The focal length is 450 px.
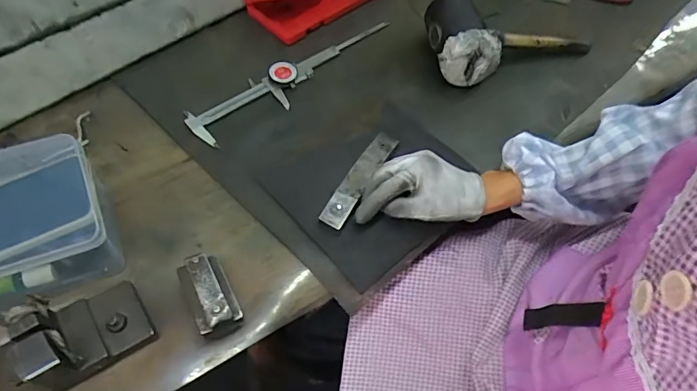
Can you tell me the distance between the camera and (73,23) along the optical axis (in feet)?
1.64

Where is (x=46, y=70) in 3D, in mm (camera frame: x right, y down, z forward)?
(-349, -145, 512)

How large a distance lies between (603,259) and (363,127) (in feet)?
1.00

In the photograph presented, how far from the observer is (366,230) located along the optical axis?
1.618 ft

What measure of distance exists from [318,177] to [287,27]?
27.3 cm

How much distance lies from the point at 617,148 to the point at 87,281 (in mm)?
524

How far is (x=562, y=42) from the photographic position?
68.1 centimetres

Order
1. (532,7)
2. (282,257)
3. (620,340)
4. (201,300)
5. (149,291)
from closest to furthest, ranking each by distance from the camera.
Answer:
(620,340) → (201,300) → (149,291) → (282,257) → (532,7)

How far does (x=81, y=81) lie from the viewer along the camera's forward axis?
0.56 m

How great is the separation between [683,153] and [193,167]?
1.501ft

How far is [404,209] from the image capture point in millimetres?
469

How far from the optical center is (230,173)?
1.694 ft

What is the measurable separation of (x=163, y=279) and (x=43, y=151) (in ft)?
0.53

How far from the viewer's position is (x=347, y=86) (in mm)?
602

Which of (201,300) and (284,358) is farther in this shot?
(284,358)

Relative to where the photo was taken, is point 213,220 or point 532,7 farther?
point 532,7

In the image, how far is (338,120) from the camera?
0.57 metres

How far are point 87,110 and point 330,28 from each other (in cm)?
35.3

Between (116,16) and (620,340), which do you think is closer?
(620,340)

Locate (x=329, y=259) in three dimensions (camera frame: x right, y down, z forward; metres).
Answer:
(-0.021, 0.069, 0.482)

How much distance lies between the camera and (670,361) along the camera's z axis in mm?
249

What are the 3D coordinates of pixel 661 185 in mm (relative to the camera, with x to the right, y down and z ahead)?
(213, -6, 320)

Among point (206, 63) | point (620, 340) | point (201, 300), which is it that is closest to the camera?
point (620, 340)
